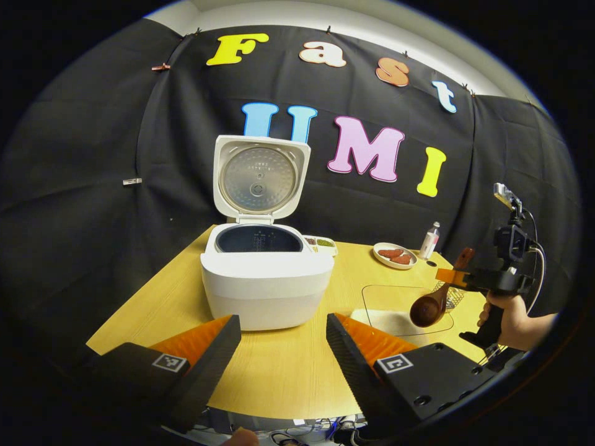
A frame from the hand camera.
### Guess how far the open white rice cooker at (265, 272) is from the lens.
0.272 metres

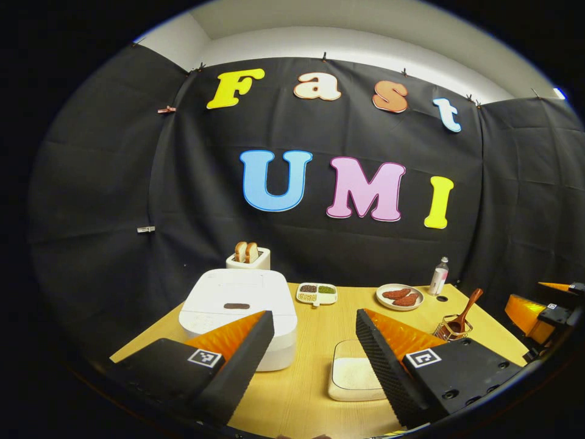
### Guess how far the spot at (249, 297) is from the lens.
0.389 metres

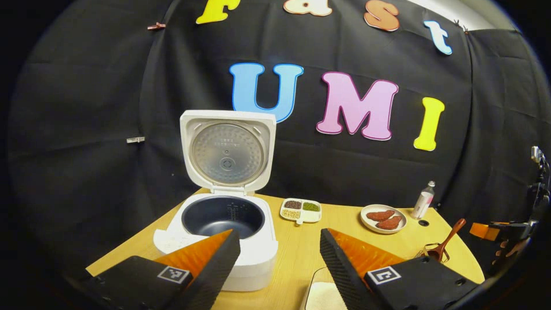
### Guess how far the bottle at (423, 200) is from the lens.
0.549 metres

